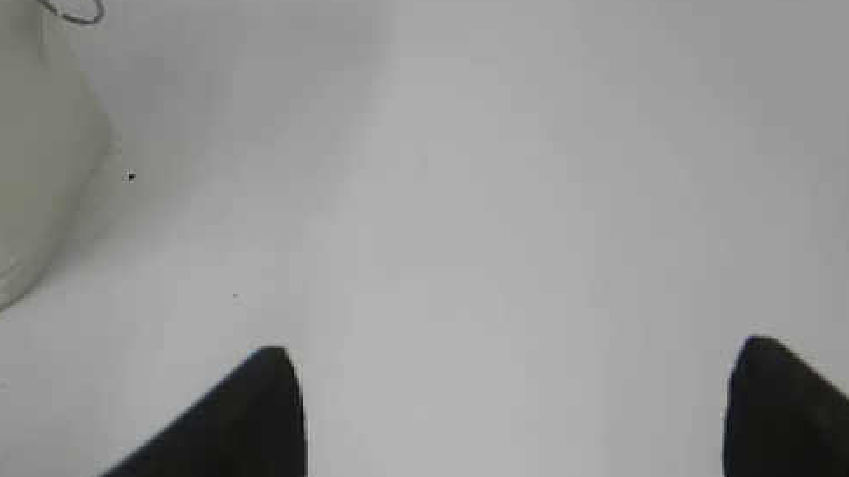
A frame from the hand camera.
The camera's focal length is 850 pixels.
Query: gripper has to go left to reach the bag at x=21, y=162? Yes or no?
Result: Yes
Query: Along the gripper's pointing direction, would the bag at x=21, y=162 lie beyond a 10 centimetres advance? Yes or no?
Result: Yes
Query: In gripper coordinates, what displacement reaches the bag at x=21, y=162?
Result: Left by 19.1 centimetres, down by 4.0 centimetres, forward by 22.3 centimetres
